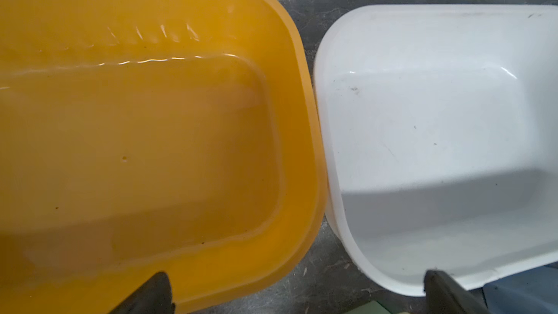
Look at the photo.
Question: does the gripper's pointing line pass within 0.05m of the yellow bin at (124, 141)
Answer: No

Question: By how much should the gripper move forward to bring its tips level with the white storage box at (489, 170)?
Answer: Something like 13.5cm.

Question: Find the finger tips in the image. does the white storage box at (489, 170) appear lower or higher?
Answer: In the image, the white storage box at (489, 170) appears higher than the finger tips.

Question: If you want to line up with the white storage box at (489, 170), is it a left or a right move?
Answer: Right!

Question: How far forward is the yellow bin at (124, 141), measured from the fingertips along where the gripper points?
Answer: About 9.8cm along the axis.

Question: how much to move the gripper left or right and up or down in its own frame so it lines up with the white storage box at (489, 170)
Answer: Shift 17.7cm to the right and 3.8cm down.

